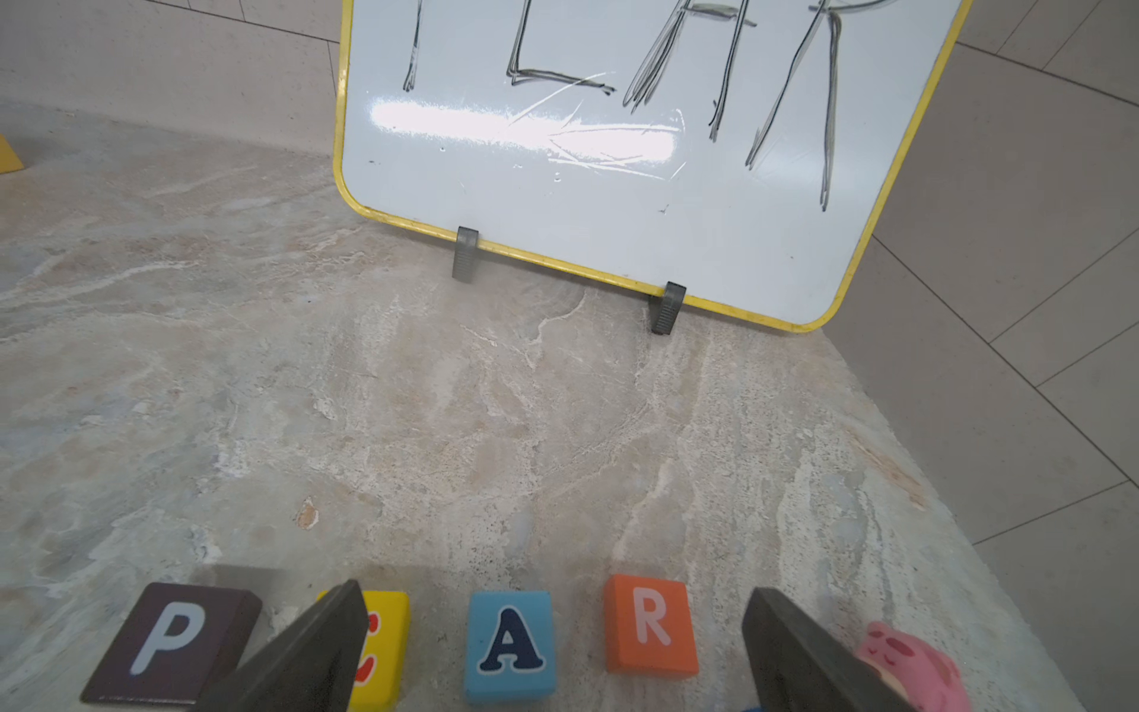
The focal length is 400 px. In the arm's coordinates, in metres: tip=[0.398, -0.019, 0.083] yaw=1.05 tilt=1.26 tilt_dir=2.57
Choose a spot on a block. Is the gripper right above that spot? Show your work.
Block: pixel (509, 645)
Where the gripper would land: (525, 664)
Offset right in the image ≈ -0.006 m
Offset up in the image ≈ 0.005 m
Image right, in the arm's axes = (cos(yaw), sin(yaw)) = (cos(1.05), sin(1.05)) = (0.498, 0.867)
Image up, in the arm's axes = (-sin(yaw), cos(yaw)) = (-0.867, 0.498)
Move = offset right × image right + offset up × image up = -0.006 × (0.498, 0.867) + 0.005 × (-0.867, 0.498) = (-0.007, -0.003) m
Goal = tip + move = (0.398, -0.019) + (-0.007, -0.003) = (0.391, -0.022) m
Distance to move = √((-0.007)² + (-0.003)²) = 0.008 m
Lined up (within 0.02 m)? 0.008 < 0.02, so yes
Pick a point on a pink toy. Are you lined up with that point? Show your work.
Pink toy: pixel (912, 666)
Where the gripper would land: (525, 664)
Offset right in the image ≈ 0.136 m
Offset up in the image ≈ 0.003 m
Image right, in the arm's axes = (cos(yaw), sin(yaw)) = (cos(1.05), sin(1.05)) = (0.498, 0.867)
Image up, in the arm's axes = (-sin(yaw), cos(yaw)) = (-0.867, 0.498)
Move = offset right × image right + offset up × image up = 0.136 × (0.498, 0.867) + 0.003 × (-0.867, 0.498) = (0.065, 0.119) m
Goal = tip + move = (0.398, -0.019) + (0.065, 0.119) = (0.463, 0.100) m
Distance to move = √(0.065² + 0.119²) = 0.136 m
Lined up (within 0.02 m)? 0.136 ≥ 0.02, so no
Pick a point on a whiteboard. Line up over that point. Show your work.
Whiteboard: pixel (617, 153)
Where the gripper would land: (525, 664)
Offset right in the image ≈ 0.034 m
Offset up in the image ≈ 0.243 m
Image right, in the arm's axes = (cos(yaw), sin(yaw)) = (cos(1.05), sin(1.05)) = (0.498, 0.867)
Image up, in the arm's axes = (-sin(yaw), cos(yaw)) = (-0.867, 0.498)
Move = offset right × image right + offset up × image up = 0.034 × (0.498, 0.867) + 0.243 × (-0.867, 0.498) = (-0.194, 0.150) m
Goal = tip + move = (0.398, -0.019) + (-0.194, 0.150) = (0.204, 0.131) m
Distance to move = √((-0.194)² + 0.150²) = 0.245 m
Lined up to begin with (within 0.02 m)? 0.245 ≥ 0.02, so no
